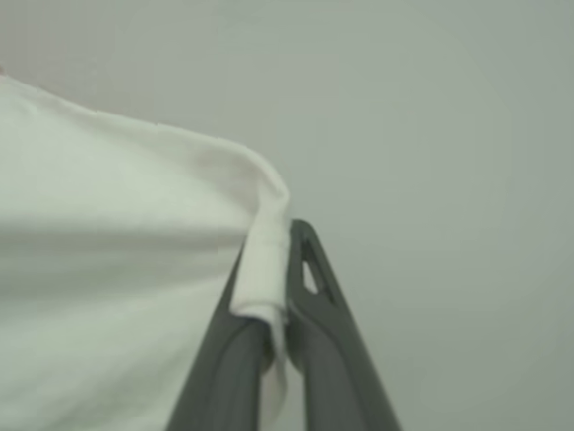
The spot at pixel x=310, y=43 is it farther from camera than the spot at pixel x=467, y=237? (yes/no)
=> No.
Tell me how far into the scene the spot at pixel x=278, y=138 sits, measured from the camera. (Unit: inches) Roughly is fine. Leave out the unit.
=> 11
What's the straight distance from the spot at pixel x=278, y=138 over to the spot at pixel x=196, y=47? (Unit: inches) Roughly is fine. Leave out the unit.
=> 3
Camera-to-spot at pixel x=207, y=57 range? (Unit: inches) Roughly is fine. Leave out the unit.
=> 10
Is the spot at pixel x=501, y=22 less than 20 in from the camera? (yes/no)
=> Yes.
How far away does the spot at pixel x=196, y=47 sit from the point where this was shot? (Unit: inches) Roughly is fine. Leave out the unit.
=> 10
